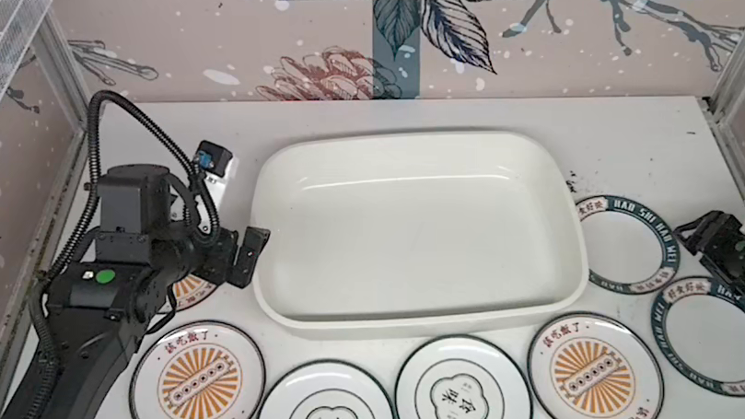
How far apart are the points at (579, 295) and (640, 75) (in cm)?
51.4
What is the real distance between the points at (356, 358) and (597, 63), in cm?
69.1
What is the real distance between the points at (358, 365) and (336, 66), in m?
0.55
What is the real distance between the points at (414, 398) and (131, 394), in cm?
37.4
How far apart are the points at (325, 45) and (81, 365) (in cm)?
79.2
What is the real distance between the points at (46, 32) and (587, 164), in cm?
94.6
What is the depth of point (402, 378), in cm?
89.2
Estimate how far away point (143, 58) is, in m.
1.20
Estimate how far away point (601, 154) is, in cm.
116.1
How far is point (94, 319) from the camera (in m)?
0.54
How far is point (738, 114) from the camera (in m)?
1.25
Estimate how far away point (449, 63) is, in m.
1.21
